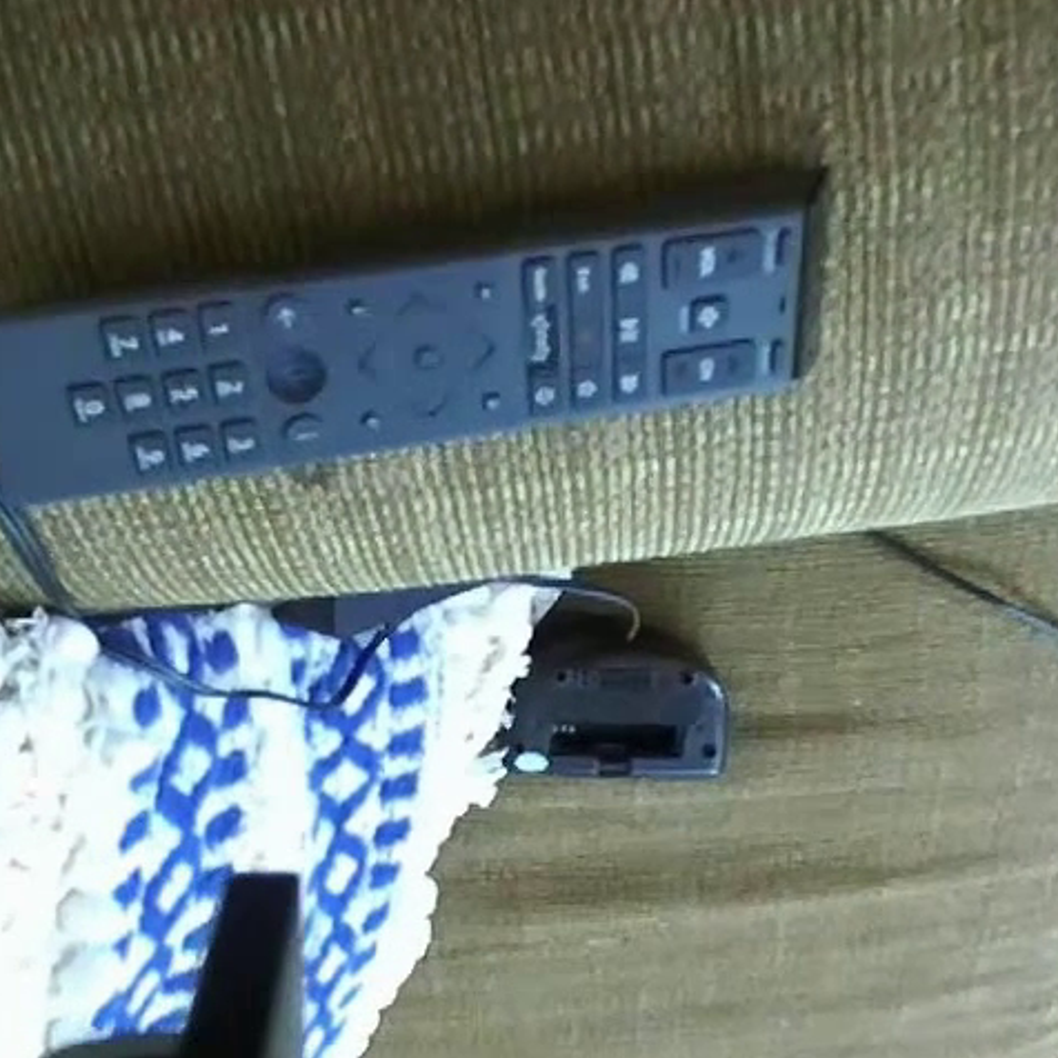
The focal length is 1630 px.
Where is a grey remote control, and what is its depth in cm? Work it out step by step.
Pixel: (150, 390)
Opposite edges: (385, 262), (417, 446)
Span in the image = sqrt((417 - 385)**2 + (446 - 262)**2) = 187 px
Real span ~ 4.0 cm
Depth = focal length * real span / span in the image = 1630 * 4.0 / 187 = 34.9 cm
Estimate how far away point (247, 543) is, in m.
0.40
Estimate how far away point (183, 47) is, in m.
0.32
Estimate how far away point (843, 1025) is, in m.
0.87
